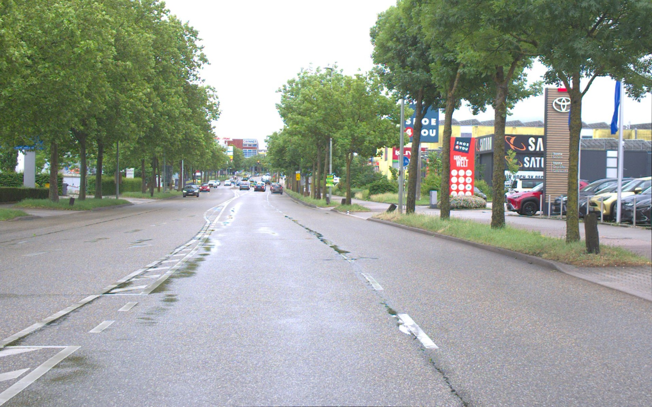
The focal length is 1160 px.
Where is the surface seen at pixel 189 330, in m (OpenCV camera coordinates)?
(-1.36, 1.32, 11.80)

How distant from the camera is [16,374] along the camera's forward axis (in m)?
9.06

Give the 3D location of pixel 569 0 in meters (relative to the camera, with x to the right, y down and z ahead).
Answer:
(4.09, -3.29, 19.38)

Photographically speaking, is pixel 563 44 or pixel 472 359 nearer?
pixel 472 359

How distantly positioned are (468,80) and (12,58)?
13786 mm

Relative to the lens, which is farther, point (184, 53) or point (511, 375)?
point (184, 53)

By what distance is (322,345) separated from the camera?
10.8 meters

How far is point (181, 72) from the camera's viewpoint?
76415mm

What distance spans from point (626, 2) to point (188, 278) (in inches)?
327

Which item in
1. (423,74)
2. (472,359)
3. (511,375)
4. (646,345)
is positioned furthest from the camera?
(423,74)

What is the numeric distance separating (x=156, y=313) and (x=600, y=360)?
5.32m

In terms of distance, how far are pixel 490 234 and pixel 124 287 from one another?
44.8 feet

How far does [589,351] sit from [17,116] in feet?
156

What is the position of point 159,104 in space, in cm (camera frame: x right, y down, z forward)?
(-1028, -585, 7262)

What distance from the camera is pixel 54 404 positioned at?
7.81m

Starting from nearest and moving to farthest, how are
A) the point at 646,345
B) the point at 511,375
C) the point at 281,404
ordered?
the point at 281,404
the point at 511,375
the point at 646,345

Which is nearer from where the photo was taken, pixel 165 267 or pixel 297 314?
pixel 297 314

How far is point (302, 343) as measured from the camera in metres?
10.9

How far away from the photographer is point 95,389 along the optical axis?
843 centimetres

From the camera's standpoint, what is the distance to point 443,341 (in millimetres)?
11270

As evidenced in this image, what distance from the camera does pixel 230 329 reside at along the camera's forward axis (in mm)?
11736

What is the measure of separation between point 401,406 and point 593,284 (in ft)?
31.9

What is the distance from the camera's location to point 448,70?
120 feet
